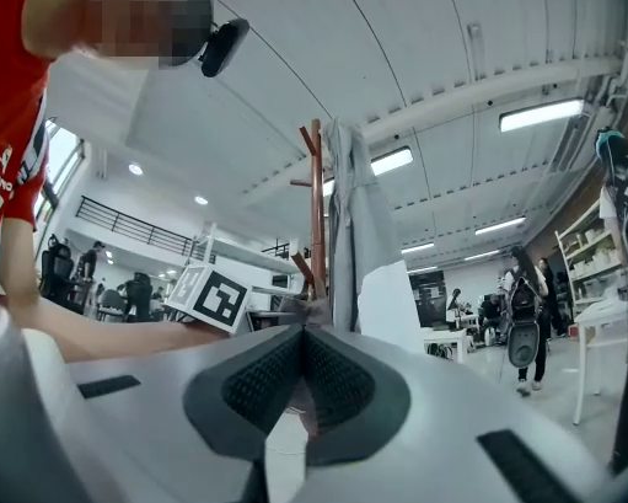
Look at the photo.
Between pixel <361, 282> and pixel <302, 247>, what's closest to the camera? Pixel <361, 282>.
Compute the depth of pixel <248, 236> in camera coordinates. 4.23 meters.
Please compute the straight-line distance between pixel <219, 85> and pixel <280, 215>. 2.37 meters.
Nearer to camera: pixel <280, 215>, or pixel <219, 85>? Pixel <219, 85>.
